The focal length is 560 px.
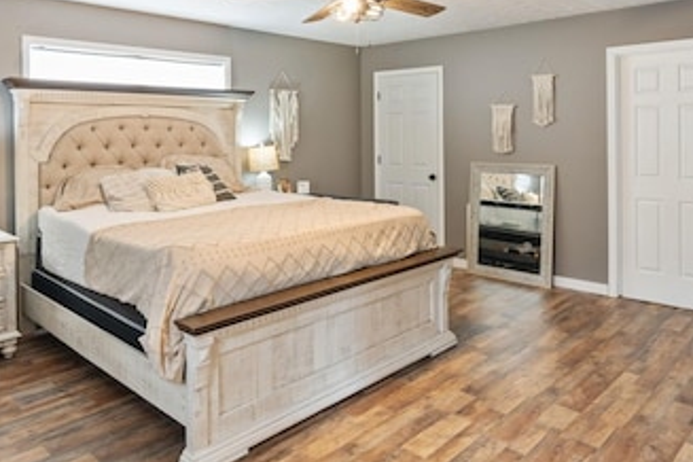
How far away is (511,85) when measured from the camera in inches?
216

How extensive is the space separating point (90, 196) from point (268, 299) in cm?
188

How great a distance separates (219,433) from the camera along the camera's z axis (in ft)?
8.28

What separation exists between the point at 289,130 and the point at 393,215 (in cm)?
241

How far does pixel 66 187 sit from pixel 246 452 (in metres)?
2.28

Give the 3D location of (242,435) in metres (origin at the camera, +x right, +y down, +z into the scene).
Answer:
(-0.49, 0.90, 2.62)

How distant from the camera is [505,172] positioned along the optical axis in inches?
223

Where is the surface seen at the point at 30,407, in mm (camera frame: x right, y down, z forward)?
(-1669, 920, 2867)

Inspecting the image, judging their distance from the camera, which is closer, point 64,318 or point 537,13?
point 64,318

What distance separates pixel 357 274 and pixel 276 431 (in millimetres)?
903

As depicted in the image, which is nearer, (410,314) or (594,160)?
(410,314)

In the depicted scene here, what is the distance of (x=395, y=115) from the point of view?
249 inches

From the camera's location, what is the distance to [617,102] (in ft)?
16.5

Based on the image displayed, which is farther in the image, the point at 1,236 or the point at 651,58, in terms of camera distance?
the point at 651,58

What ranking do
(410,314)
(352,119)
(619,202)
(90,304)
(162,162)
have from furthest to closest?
(352,119) → (619,202) → (162,162) → (410,314) → (90,304)

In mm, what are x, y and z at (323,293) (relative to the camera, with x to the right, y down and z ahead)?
(-139, 296, 2877)

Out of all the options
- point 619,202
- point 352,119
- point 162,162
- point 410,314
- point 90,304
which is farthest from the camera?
point 352,119

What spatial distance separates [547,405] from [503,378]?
0.33 m

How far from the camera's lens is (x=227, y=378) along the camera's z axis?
2552 mm

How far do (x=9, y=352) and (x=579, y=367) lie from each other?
351 centimetres

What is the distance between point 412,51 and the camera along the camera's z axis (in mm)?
6069

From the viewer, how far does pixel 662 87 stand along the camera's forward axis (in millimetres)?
4833

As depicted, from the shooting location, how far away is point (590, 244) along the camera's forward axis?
17.6 feet
